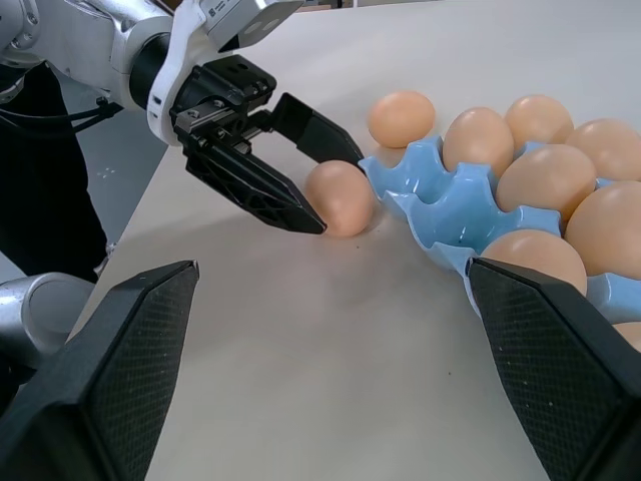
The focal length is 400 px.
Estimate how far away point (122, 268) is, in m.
0.233
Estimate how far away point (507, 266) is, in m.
0.091
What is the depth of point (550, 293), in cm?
7.3
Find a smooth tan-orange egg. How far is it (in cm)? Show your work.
Pixel: (402, 117)
Edge pixels: (371, 134), (431, 104)
Size in the image = √((431 − 371)² + (134 − 104)²) = 67 px
Physical size ≈ 4.9 cm
Distance from the camera = focal length × physical size ÷ size in the image = 400 × 4.9 ÷ 67 = 29.3 cm
